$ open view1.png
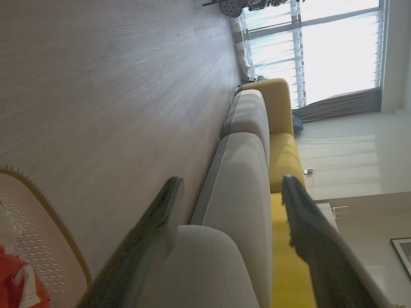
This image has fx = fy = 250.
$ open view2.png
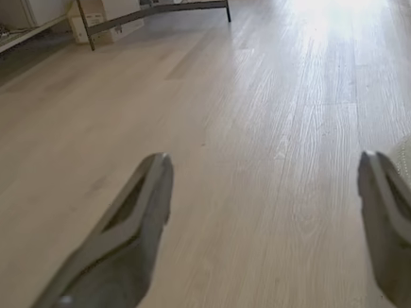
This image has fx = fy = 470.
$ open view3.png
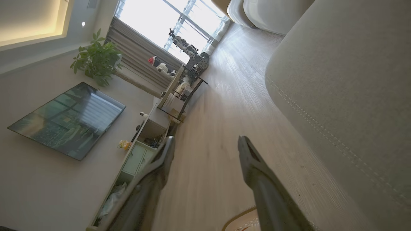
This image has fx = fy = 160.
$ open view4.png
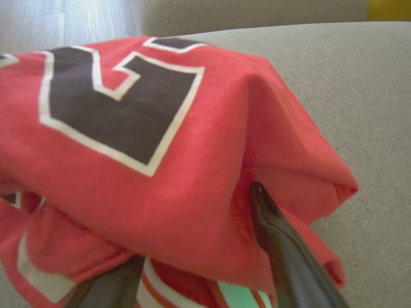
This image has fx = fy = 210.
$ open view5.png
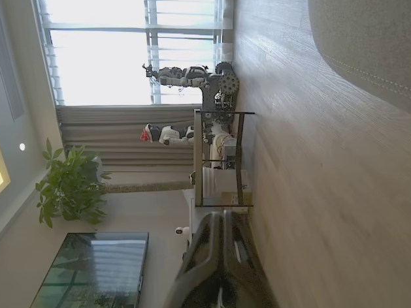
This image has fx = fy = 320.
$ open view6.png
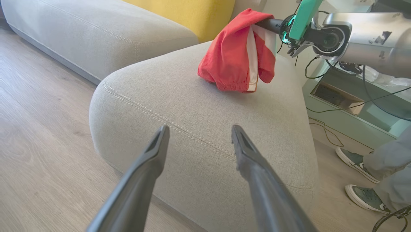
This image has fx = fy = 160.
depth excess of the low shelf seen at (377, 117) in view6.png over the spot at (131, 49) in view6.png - 53.0 cm
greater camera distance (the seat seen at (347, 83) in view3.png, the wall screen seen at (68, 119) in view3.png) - the wall screen
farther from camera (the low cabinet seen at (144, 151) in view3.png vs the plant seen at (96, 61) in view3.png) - the plant
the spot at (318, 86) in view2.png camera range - 145.5 cm
